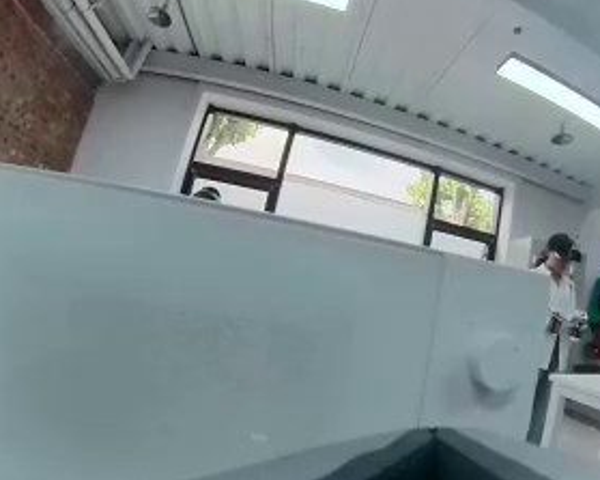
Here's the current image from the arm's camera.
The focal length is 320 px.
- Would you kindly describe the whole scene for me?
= A large, pale, boxy object with a round knob on its right side fills much of the view, which is tilted. Behind it is a room with a wide window, a ribbed ceiling with lights and a patch of brick wall. A person in a dark cap and a light top stands at the right, near a white table.
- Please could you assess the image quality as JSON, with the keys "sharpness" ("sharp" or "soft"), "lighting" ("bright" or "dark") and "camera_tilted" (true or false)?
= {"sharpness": "soft", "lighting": "bright", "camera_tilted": true}
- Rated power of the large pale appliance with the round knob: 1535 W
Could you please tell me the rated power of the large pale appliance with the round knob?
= 1535 W
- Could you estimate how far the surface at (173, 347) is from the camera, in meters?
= 0.24
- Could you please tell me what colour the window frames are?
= Dark brown or black
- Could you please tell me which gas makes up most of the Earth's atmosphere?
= Nitrogen
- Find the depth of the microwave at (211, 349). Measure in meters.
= 0.24
